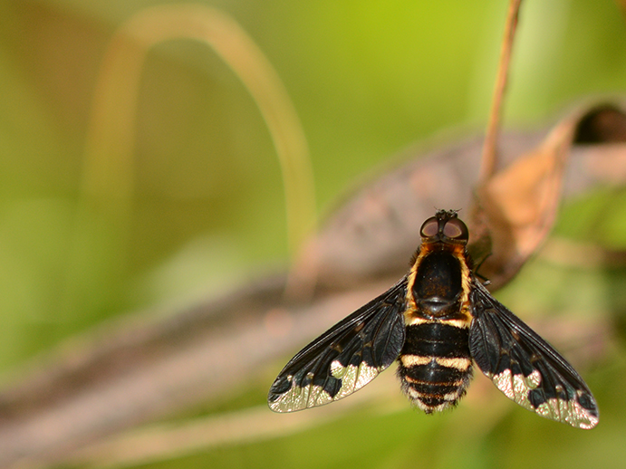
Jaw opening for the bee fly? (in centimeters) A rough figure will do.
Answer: Around 2 cm
